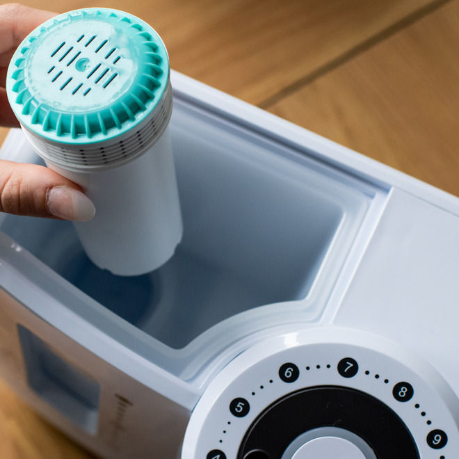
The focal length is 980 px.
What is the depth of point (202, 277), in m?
0.566
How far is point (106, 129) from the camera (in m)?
0.386
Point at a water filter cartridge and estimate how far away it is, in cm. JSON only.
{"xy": [106, 130], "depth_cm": 38.6}
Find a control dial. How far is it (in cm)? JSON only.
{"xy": [326, 404], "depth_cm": 43.9}
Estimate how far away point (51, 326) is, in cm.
46.3
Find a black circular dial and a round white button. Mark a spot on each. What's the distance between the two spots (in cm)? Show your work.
Black circular dial: pixel (325, 415), depth ≈ 43.7 cm
Round white button: pixel (329, 450), depth ≈ 42.9 cm
Difference in the image plane ≈ 1.4 cm
Depth difference = 43.7 − 42.9 = 0.8 cm
Total distance = √(difference in the image plane² + depth difference²) = √(1.4² + 0.8²) = 1.6 cm
